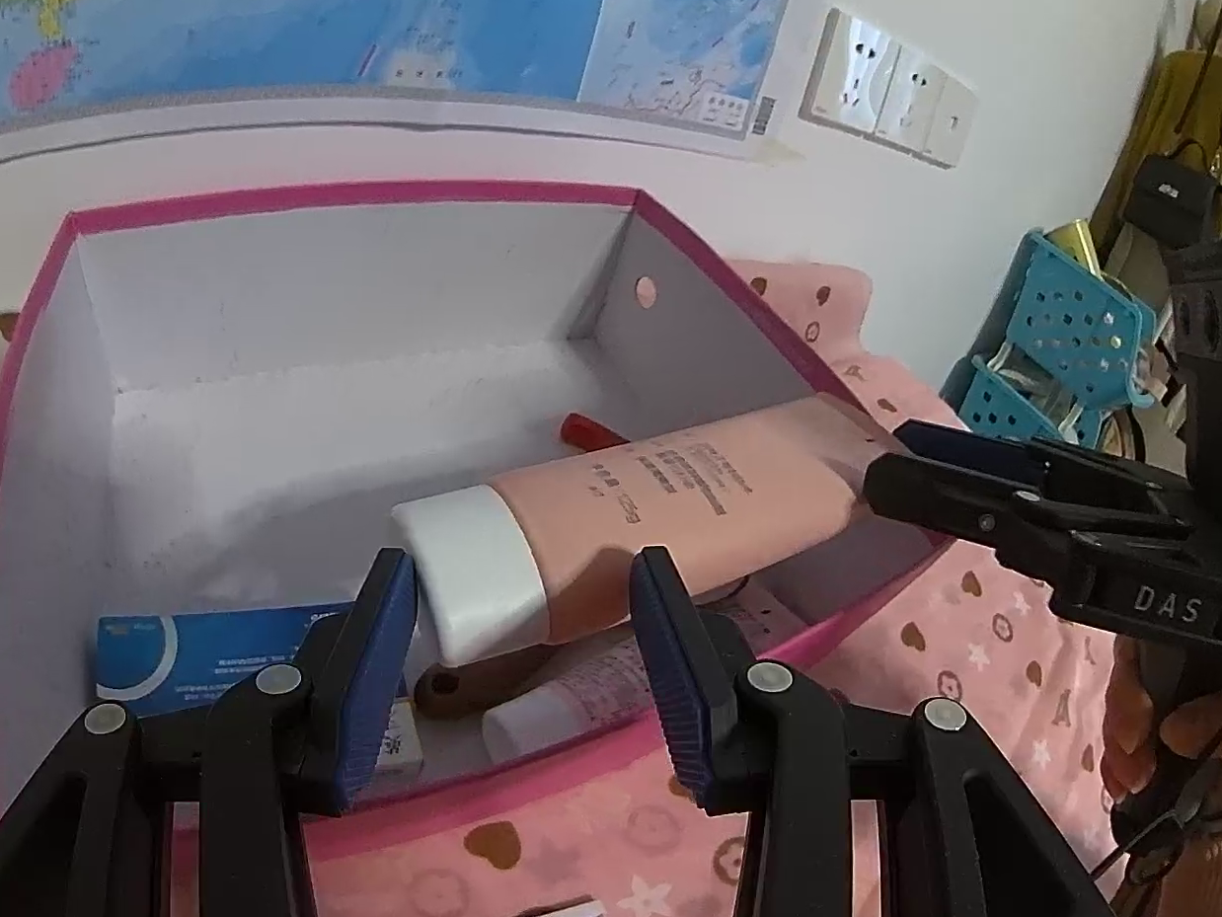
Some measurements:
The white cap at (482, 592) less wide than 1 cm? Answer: no
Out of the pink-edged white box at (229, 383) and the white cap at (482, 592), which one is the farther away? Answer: pink-edged white box
